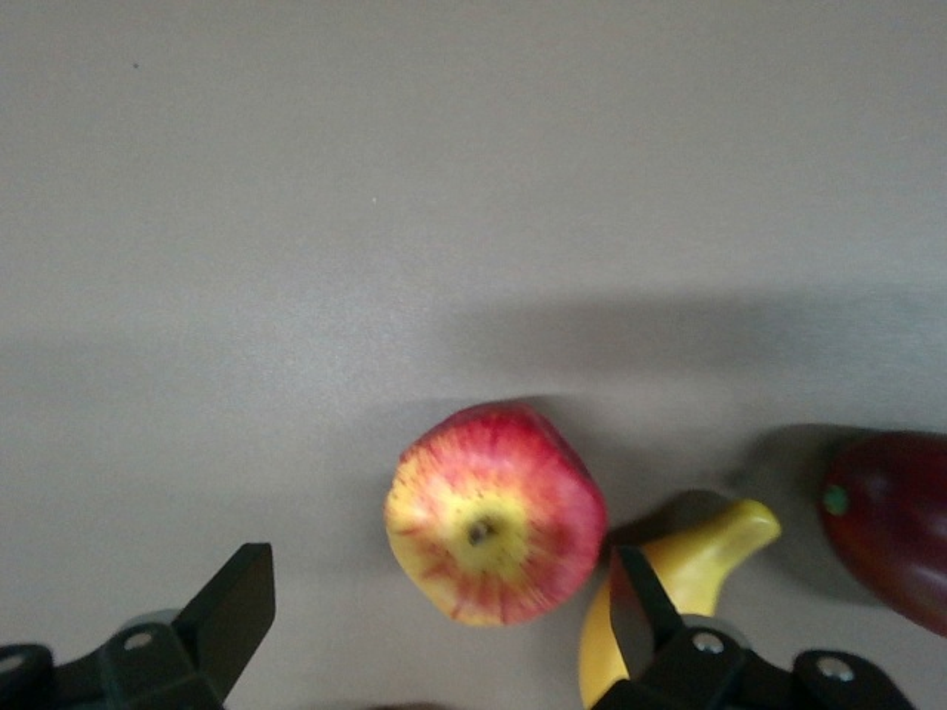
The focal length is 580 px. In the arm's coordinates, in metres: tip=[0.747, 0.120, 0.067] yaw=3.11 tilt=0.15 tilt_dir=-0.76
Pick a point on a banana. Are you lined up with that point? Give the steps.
Banana: at (691, 561)
Where the gripper would land: (443, 575)
Gap right in the picture ~ 0.079 m
Gap up in the picture ~ -0.008 m, after correcting for the viewing angle (in raw pixels, the point is above the landing spot)
Picture right, in the arm's axes = (cos(yaw), sin(yaw)) = (cos(3.11), sin(3.11)) = (-1.000, 0.032)
Picture up, in the arm's axes = (-sin(yaw), cos(yaw)) = (-0.032, -1.000)
Move = gap right * picture right + gap up * picture up = 0.079 * (-1.000, 0.032) + (-0.008) * (-0.032, -1.000) = (-0.079, 0.011) m
Target = tip + move = (0.747, 0.120) + (-0.079, 0.011) = (0.668, 0.131) m
Distance to move = sqrt((-0.079)**2 + 0.011**2) = 0.080 m
Lined up (within 0.02 m)? 0.080 >= 0.02, so no
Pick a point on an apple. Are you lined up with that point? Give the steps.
Apple: at (494, 509)
Where the gripper would land: (443, 575)
Gap right in the picture ~ 0.015 m
Gap up in the picture ~ 0.018 m
Picture right, in the arm's axes = (cos(yaw), sin(yaw)) = (cos(3.11), sin(3.11)) = (-1.000, 0.032)
Picture up, in the arm's axes = (-sin(yaw), cos(yaw)) = (-0.032, -1.000)
Move = gap right * picture right + gap up * picture up = 0.015 * (-1.000, 0.032) + 0.018 * (-0.032, -1.000) = (-0.016, -0.018) m
Target = tip + move = (0.747, 0.120) + (-0.016, -0.018) = (0.731, 0.102) m
Distance to move = sqrt((-0.016)**2 + (-0.018)**2) = 0.024 m
Lined up (within 0.02 m)? 0.024 >= 0.02, so no
